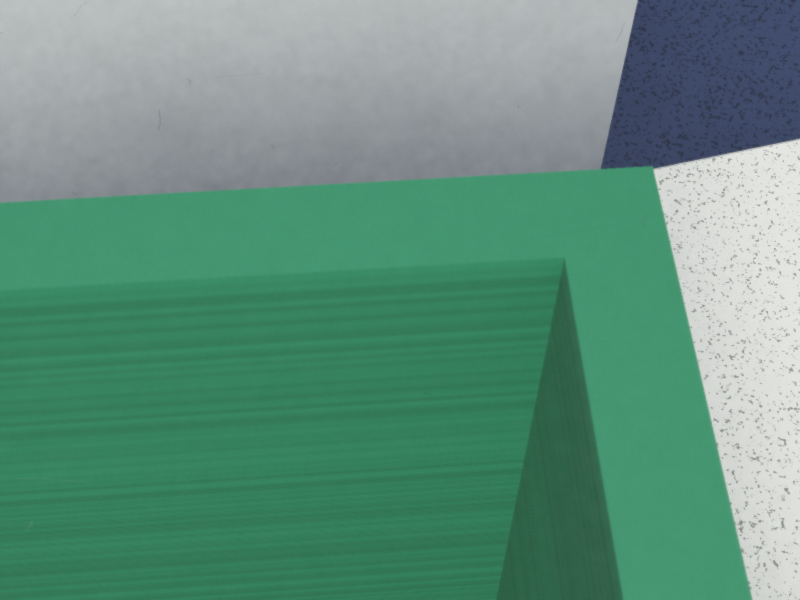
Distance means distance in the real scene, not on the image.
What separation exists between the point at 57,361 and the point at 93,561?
2.89 inches

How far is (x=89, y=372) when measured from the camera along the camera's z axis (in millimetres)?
164

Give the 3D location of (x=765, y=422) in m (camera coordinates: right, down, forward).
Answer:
(0.098, 0.033, 0.327)

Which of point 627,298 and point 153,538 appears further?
point 153,538

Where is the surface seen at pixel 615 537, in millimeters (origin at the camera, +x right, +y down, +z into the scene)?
(23, 25, 129)

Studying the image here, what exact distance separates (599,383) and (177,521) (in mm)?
97

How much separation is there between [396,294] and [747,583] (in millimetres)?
54

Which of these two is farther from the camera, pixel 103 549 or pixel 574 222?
pixel 103 549

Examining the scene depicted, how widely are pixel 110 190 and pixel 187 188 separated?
0.170 ft

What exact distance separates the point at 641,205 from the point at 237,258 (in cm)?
5.1

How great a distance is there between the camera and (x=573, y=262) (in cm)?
14.8

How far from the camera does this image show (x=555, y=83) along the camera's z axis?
838 mm

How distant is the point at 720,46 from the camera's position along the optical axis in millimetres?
1592

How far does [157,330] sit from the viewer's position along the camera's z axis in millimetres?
156

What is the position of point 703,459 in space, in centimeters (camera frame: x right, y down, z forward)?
(3.3, 1.8, 13.4)

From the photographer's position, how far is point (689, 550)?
128 millimetres

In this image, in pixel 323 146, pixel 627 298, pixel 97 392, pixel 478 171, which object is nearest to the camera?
pixel 627 298

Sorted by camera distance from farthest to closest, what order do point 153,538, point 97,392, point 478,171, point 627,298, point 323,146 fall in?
point 478,171 → point 323,146 → point 153,538 → point 97,392 → point 627,298

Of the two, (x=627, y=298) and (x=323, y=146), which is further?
(x=323, y=146)

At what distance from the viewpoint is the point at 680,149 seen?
1.499 meters

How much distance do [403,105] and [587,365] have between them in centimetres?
69.1

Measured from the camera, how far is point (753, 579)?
0.995 ft

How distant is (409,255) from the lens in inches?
5.84
